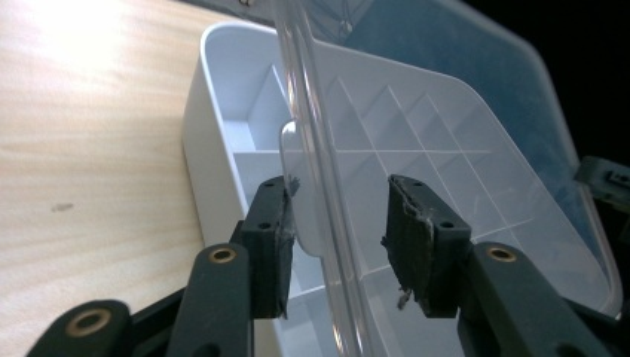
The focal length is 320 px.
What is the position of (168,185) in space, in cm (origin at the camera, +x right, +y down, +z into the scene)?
(-9.3, 0.4, 20.4)

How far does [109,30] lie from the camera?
24.0cm

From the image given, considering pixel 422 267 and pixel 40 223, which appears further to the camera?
pixel 40 223

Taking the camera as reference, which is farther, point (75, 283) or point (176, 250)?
point (176, 250)

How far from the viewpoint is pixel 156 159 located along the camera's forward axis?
20.9 centimetres

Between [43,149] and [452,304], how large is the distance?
0.702 feet

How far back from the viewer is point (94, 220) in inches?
6.80

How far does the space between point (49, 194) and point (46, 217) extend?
0.014 meters

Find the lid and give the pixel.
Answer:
(446, 134)

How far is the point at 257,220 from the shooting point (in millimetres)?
77

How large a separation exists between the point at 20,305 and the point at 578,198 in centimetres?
37.9

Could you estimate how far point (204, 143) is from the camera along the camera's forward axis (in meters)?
0.174

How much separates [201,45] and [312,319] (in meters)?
0.172

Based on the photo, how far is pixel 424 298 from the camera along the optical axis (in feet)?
0.254

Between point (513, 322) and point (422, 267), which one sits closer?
point (513, 322)

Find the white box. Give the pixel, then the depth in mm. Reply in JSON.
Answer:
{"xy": [214, 127], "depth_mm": 154}

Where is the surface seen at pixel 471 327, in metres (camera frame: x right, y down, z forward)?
(0.033, 0.031, 0.067)

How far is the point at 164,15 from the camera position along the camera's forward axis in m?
0.277

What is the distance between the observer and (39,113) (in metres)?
0.185
